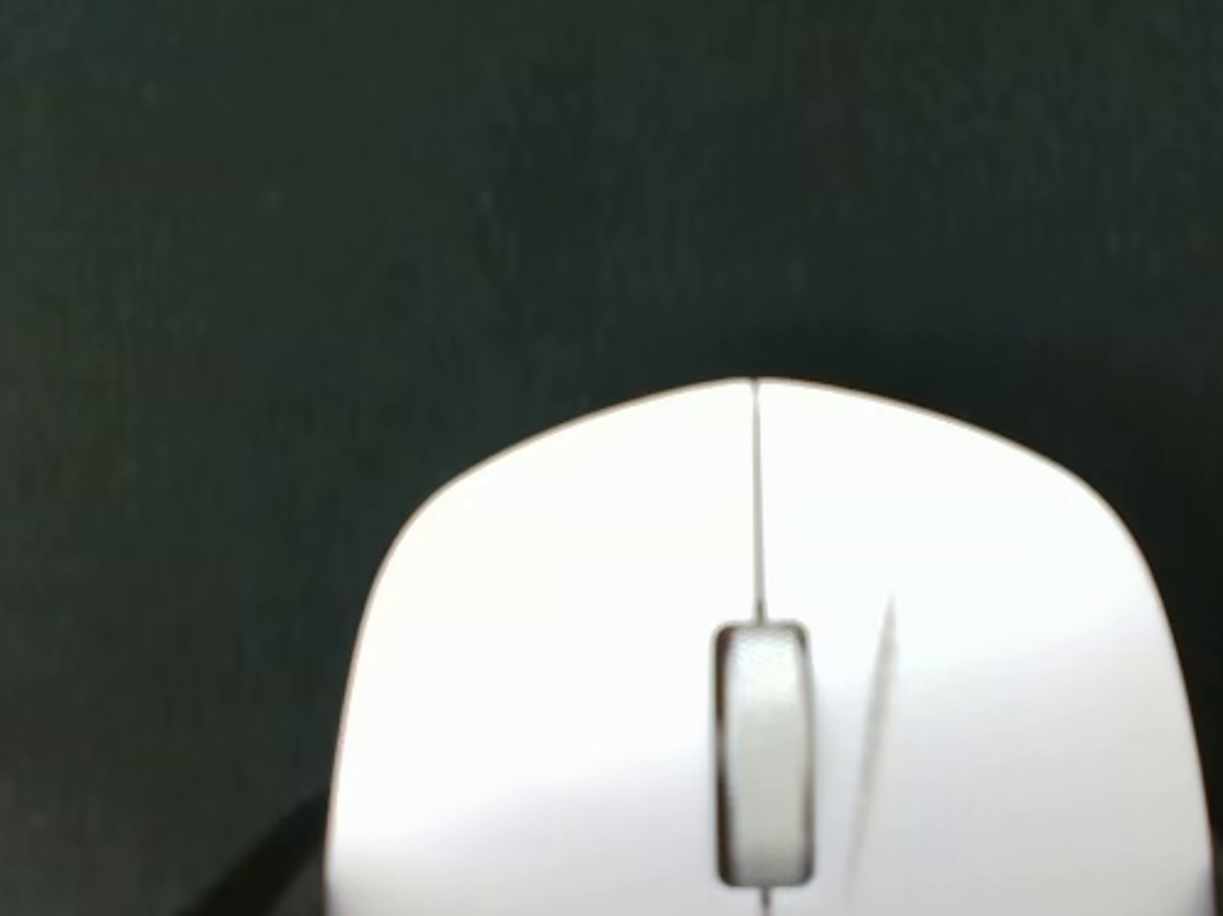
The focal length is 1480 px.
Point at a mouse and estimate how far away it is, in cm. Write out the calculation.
Position in the image: (768, 737)
Edge pixels: (343, 719), (1189, 719)
Apparent span = 1189 - 343 = 846 px
Real span ≈ 5.3 cm
Distance = focal length × real span / apparent span = 1480 × 5.3 / 846 = 9.3 cm
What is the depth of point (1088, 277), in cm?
11.1
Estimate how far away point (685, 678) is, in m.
0.093
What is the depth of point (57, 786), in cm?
11.9
